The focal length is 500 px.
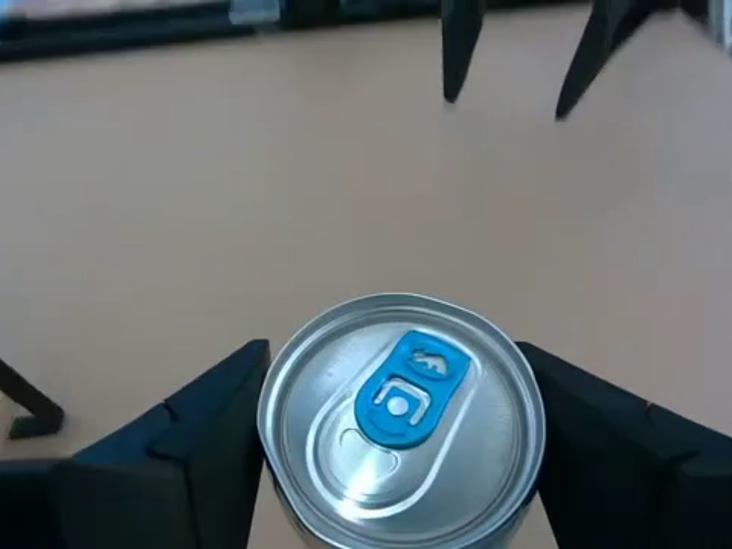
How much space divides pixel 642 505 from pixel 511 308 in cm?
21.9

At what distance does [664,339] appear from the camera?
0.263 metres

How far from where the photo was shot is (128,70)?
1.617 ft

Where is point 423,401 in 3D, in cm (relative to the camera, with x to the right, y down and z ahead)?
(1.0, 2.2, 8.7)

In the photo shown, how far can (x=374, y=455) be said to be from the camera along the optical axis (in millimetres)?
82

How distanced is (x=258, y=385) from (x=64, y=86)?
1.720 ft

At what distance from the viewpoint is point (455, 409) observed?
0.284 ft

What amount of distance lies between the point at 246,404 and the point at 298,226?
256 mm

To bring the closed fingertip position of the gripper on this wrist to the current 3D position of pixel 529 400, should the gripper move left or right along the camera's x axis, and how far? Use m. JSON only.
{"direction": "right", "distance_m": 0.024}

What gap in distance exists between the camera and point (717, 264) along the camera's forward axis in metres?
0.294

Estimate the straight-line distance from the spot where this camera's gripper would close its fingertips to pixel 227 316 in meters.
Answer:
0.197

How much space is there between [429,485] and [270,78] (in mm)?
454

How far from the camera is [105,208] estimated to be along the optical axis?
1.173ft

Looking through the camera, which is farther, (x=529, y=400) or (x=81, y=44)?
(x=81, y=44)

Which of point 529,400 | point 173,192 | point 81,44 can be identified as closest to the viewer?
point 529,400

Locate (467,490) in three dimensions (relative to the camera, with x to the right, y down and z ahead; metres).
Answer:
(0.016, 0.035, 0.079)

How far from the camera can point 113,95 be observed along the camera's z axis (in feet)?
1.521

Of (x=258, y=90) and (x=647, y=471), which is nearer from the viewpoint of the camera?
(x=647, y=471)

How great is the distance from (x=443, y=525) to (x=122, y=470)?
0.050 metres

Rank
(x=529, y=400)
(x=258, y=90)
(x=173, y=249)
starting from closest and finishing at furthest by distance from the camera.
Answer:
1. (x=529, y=400)
2. (x=173, y=249)
3. (x=258, y=90)

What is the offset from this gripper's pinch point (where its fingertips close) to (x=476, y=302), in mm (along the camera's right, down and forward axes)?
(58, -4, 175)

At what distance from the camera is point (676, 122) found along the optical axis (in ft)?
1.267

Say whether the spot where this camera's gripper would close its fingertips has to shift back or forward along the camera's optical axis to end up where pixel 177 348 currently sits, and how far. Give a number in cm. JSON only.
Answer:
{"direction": "forward", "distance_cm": 16.5}

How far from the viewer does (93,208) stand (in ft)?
1.176

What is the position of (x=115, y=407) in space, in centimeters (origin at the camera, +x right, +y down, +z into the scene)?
(-13.2, 7.0, 25.1)

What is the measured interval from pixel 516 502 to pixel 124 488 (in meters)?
0.058

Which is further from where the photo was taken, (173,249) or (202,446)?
(173,249)
